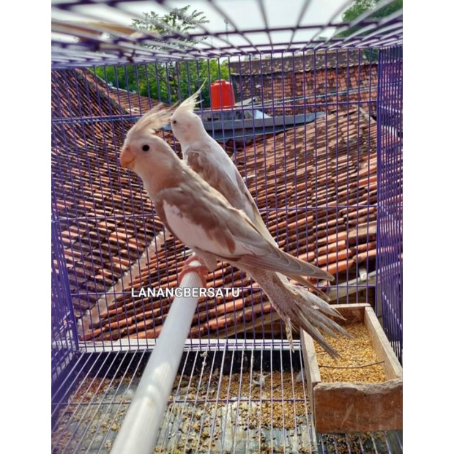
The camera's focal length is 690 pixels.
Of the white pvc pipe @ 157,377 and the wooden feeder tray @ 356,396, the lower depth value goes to the white pvc pipe.
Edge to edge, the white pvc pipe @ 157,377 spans 2 centimeters.
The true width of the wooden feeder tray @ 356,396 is 9 centimeters.
